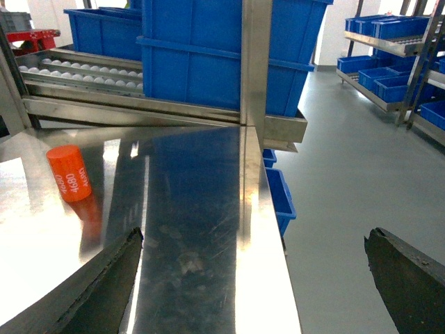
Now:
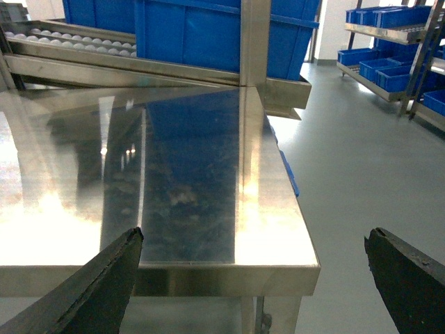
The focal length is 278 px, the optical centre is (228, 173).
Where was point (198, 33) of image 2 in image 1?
[201, 75]
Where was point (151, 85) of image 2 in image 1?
[158, 123]
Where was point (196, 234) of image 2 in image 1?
[203, 307]
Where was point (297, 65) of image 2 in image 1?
[293, 102]
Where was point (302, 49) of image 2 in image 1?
[299, 88]
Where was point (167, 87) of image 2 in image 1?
[173, 126]
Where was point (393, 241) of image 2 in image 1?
on the gripper
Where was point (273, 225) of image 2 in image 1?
[267, 297]
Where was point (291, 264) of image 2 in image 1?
out of view
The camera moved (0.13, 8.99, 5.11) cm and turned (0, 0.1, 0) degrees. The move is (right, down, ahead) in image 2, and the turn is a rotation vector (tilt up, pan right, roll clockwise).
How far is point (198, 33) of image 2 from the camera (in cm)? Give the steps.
Same point in image 1: (201, 75)
Lens distortion: small
Corrected for the turn = (201, 75) rotated by (0, -0.1, 0) degrees = (201, 75)
Shift in y = 75 − 33 = 42 px
Pixels from centre = 75 − 173 = -98 px
Depth = (focal length × move down − pixels from centre × move ahead) / shift = (278 × 8.99 − (-98) × 5.11) / 42 = (2499.22 − (-500.78)) / 42 = 3000 / 42 = 71.4 cm
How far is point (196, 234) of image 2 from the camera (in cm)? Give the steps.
Same point in image 1: (203, 307)
Lens distortion: small
Corrected for the turn = (203, 307) rotated by (0, -0.1, 0) degrees = (203, 307)
Shift in y = 307 − 234 = 73 px
Pixels from centre = 307 − 173 = 134 px
Depth = (focal length × move down − pixels from centre × move ahead) / shift = (278 × 8.99 − 134 × 5.11) / 73 = (2499.22 − 684.74) / 73 = 1814.48 / 73 = 24.9 cm
